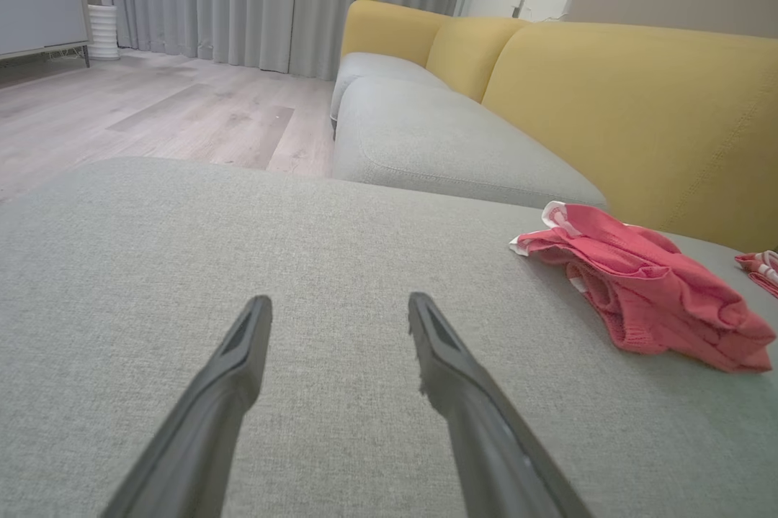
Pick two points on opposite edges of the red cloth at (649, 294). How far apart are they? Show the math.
True size ≈ 8.4 cm
Endpoints: (613, 342), (681, 253)
Apparent size = sqrt((681 - 613)^2 + (342 - 253)^2) = 112 px
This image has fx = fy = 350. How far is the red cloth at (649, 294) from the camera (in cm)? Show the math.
Depth = focal length * true size / apparent size = 350 * 8.4 / 112 = 26.2 cm
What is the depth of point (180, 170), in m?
0.424
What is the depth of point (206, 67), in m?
2.995
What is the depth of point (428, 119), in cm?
90.9
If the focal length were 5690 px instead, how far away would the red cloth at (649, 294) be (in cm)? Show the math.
Depth = focal length * true size / apparent size = 5690 * 8.4 / 112 = 426.8 cm
